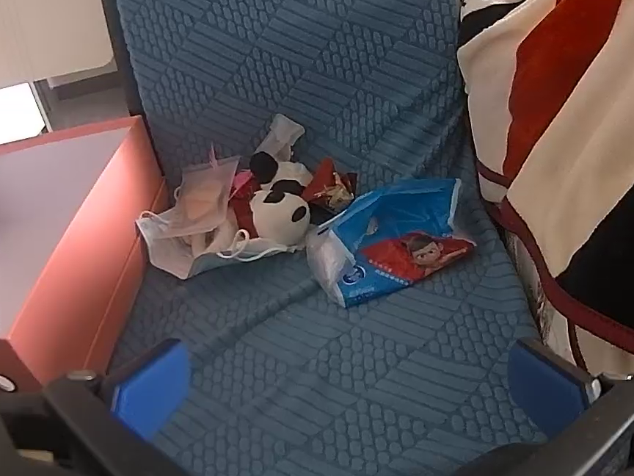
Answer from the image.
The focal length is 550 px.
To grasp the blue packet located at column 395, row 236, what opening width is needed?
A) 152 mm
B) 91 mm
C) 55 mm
B)

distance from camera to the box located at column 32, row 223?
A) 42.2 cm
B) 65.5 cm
B)

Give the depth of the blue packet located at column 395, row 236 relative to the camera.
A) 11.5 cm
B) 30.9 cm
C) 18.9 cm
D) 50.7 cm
D)

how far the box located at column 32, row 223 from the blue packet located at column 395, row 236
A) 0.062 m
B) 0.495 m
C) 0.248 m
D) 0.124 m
B)

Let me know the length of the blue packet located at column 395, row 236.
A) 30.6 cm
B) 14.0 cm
B)

